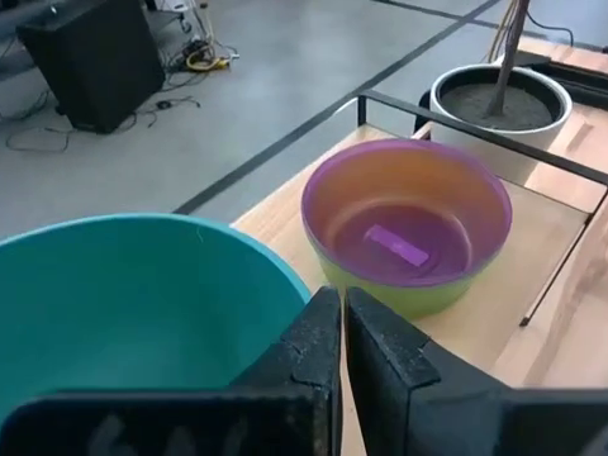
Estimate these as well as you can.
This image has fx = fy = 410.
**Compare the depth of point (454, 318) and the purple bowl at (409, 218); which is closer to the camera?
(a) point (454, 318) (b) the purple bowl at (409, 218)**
a

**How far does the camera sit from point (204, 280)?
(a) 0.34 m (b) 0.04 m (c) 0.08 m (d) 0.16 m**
d

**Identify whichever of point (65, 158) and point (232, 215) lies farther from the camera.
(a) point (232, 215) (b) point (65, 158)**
b

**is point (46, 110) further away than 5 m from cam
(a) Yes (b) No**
b

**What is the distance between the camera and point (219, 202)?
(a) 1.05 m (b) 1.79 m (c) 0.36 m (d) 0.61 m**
b

